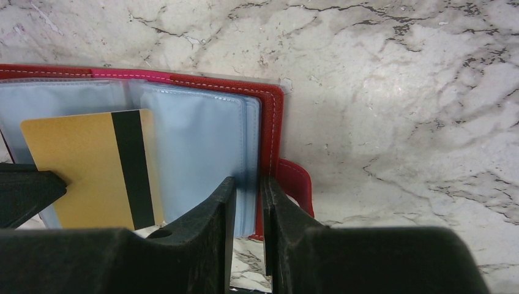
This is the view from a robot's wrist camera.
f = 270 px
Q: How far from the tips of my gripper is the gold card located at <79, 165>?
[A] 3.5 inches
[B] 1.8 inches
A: A
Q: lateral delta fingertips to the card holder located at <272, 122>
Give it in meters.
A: 0.013 meters to the right.
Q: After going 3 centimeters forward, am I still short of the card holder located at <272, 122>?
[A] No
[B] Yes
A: A
